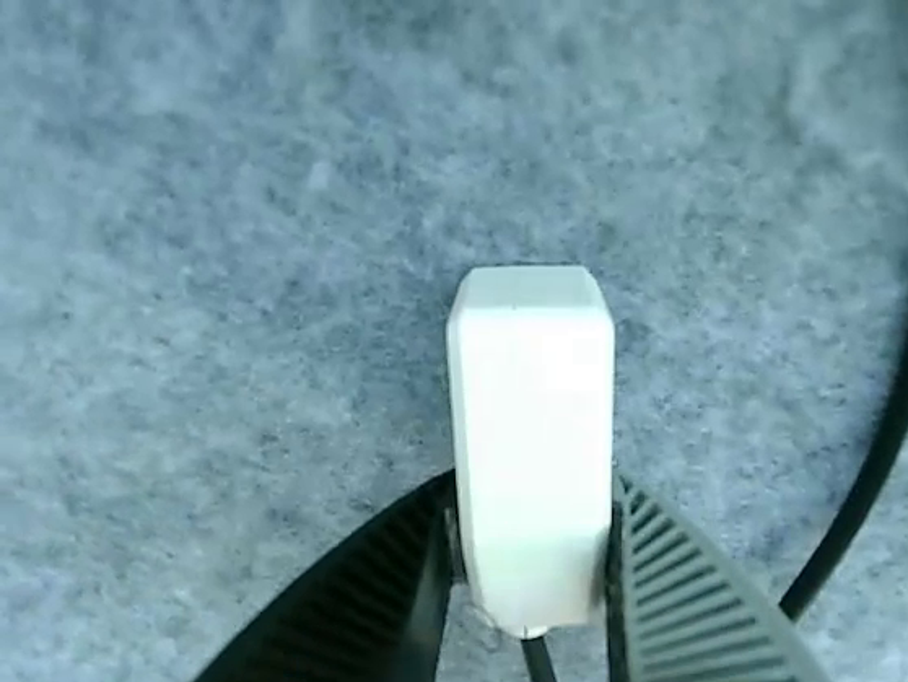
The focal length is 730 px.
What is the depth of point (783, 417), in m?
0.126
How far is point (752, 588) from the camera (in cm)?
9.8
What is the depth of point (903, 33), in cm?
9.9
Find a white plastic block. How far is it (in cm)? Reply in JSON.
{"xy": [531, 424], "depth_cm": 10.1}
